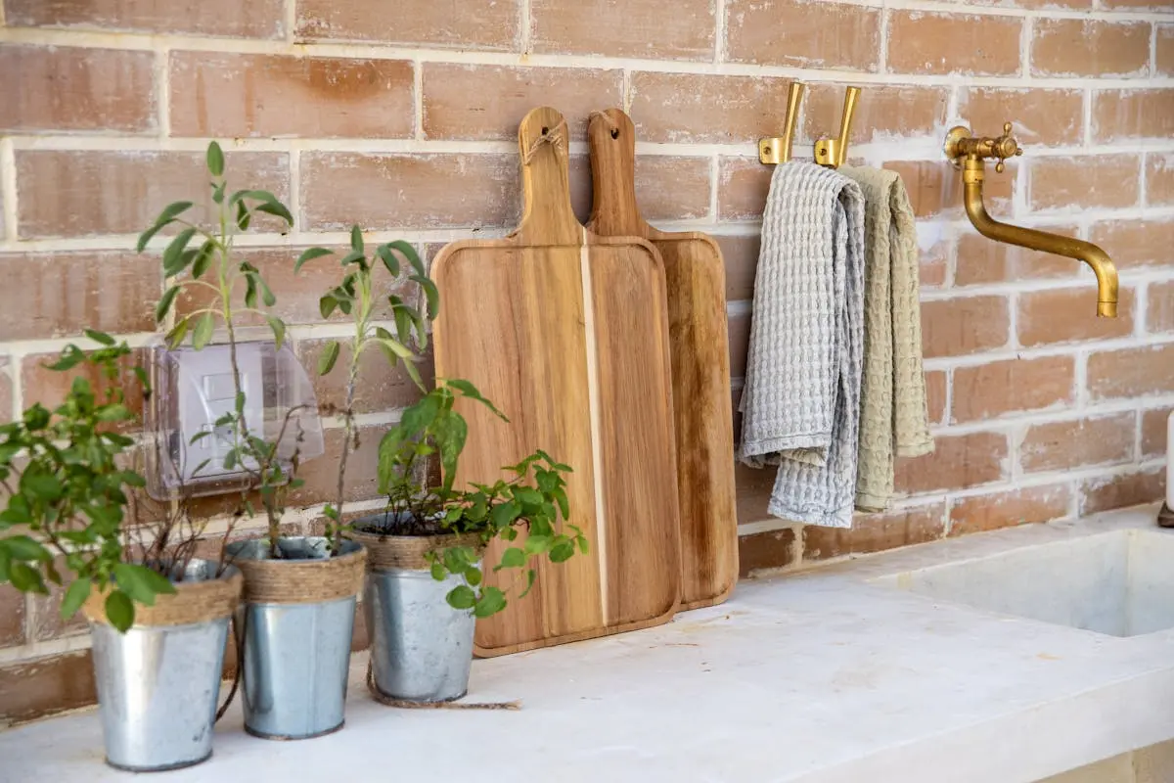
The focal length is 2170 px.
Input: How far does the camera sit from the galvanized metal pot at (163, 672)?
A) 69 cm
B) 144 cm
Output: B) 144 cm
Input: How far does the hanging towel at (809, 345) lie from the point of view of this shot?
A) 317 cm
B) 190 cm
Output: B) 190 cm
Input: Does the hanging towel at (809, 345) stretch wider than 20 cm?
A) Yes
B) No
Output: B) No
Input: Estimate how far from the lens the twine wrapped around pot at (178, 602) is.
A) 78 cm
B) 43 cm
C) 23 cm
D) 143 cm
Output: D) 143 cm
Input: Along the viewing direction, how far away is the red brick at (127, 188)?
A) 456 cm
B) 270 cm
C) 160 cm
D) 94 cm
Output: C) 160 cm
